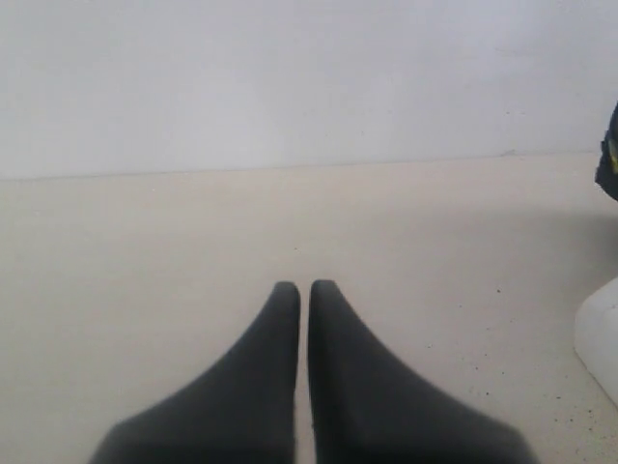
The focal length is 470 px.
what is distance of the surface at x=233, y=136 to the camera Around 0.668 metres
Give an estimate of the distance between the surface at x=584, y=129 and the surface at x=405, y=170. Around 0.280 metres
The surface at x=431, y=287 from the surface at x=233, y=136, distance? Around 0.359 metres
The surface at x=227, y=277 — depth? Around 0.465 metres
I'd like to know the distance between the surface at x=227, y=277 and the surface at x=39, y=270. Around 0.194 metres
